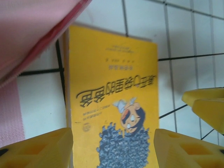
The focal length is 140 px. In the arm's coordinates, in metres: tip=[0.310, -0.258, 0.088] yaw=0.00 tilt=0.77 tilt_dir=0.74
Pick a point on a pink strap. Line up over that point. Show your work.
Pink strap: at (10, 112)
Spot straight below the gripper: (79, 119)
Gap right in the image ≈ -0.057 m
Gap up in the image ≈ 0.011 m
Image right, in the arm's axes = (cos(yaw), sin(yaw)) = (cos(0.00), sin(0.00)) = (1.000, 0.000)
Image up, in the arm's axes = (-sin(yaw), cos(yaw)) = (0.000, 1.000)
Move = gap right × image right + gap up × image up = -0.057 × (1.000, 0.000) + 0.011 × (0.000, 1.000) = (-0.057, 0.011) m
Target = tip + move = (0.310, -0.258) + (-0.057, 0.011) = (0.253, -0.247) m
Distance to move = √((-0.057)² + 0.011²) = 0.058 m
Lined up already (within 0.02 m)? 0.058 ≥ 0.02, so no
